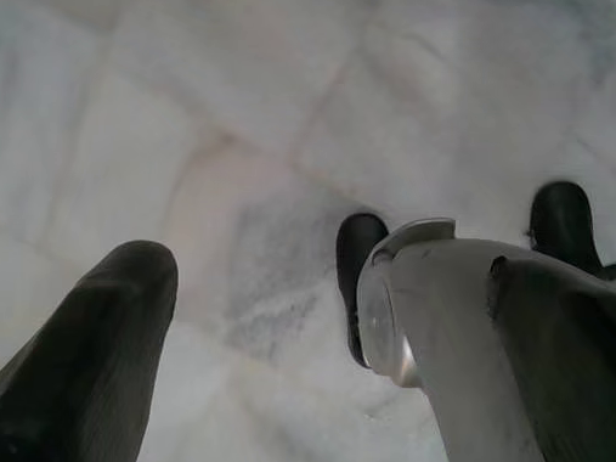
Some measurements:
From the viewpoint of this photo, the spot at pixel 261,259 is 62.9 centimeters away.
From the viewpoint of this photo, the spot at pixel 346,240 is 60.8 centimeters away.
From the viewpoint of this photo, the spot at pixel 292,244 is 62.5 centimeters away.
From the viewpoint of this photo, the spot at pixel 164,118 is 60.3 centimeters away.
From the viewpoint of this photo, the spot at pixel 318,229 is 62.1 centimeters away.
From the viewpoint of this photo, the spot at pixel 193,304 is 64.0 centimeters away.
